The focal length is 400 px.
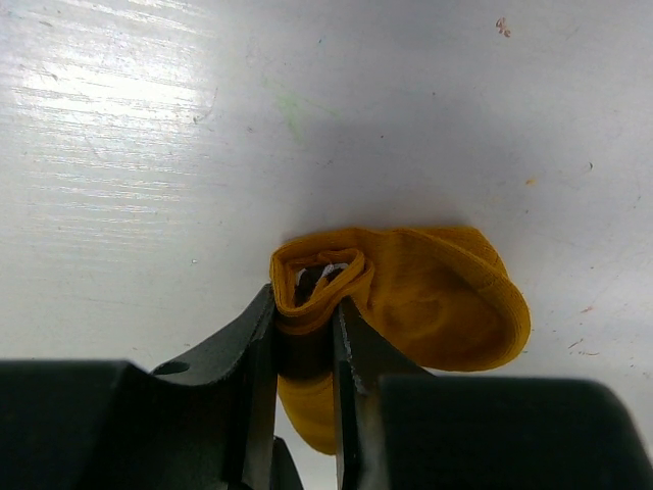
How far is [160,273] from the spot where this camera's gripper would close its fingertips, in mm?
57

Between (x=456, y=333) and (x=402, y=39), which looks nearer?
(x=402, y=39)

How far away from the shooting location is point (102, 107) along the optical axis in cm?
11.1

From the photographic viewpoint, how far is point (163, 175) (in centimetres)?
12.6

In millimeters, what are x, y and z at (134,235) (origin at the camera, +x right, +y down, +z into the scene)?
(-66, -4, 138)

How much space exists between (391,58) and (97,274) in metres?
0.13

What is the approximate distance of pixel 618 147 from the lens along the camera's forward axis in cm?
13.8

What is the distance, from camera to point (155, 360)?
18.2 centimetres

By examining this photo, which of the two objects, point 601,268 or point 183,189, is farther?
point 601,268

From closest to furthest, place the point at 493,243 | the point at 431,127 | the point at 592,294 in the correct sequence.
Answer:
the point at 431,127 → the point at 493,243 → the point at 592,294

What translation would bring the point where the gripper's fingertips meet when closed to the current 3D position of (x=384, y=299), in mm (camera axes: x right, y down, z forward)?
(29, 3, 10)

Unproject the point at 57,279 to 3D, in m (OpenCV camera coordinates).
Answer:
(-0.099, 0.012, 0.146)

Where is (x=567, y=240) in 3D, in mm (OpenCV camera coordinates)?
(100, -3, 163)

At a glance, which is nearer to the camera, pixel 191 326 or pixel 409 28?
pixel 409 28

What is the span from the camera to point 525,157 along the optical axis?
137 millimetres

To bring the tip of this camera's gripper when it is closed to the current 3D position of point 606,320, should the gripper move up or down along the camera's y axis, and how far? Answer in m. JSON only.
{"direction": "down", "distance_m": 0.019}

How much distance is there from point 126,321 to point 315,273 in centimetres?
8.4

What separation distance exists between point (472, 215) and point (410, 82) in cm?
5.8

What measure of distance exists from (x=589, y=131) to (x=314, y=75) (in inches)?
3.72

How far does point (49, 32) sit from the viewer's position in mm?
99

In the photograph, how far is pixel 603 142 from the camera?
0.447 ft

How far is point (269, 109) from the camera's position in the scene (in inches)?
4.60

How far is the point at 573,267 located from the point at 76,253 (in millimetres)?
201

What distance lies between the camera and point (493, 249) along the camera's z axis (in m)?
0.15

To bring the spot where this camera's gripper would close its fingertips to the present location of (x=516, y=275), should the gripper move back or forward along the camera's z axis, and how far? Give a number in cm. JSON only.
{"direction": "forward", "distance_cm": 2.4}

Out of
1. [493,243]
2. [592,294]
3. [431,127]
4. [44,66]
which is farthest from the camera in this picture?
[592,294]

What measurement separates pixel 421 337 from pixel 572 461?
0.463 ft
